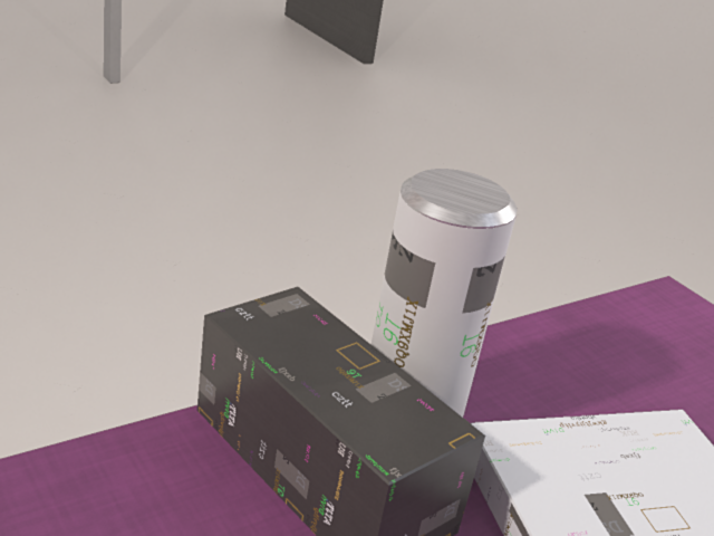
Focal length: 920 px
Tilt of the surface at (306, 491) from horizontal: 90°
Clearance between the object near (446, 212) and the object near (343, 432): 0.8 cm
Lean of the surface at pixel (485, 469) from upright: 0°
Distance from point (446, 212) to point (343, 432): 10.2 cm
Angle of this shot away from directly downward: 60°
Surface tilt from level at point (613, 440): 0°
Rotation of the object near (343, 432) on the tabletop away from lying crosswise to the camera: 50°
